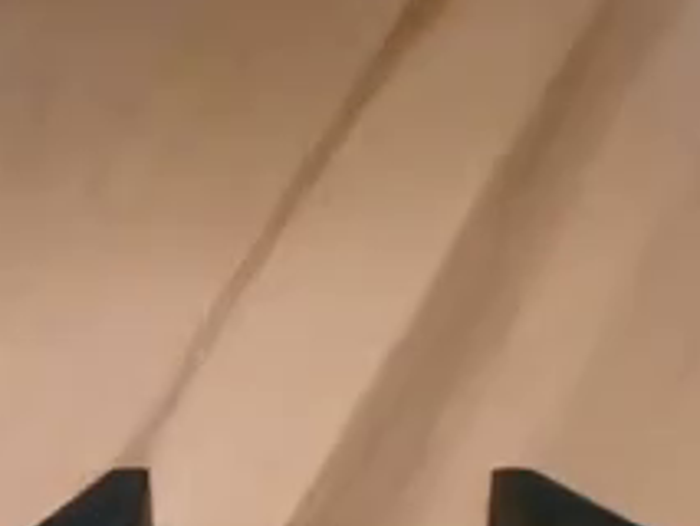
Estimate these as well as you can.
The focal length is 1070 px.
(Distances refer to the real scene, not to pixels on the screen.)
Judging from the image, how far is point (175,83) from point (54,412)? 10 cm
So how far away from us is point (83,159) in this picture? 31 cm
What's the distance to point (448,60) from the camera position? 33 cm
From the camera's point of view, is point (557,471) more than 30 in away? no
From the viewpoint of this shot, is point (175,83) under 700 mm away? yes
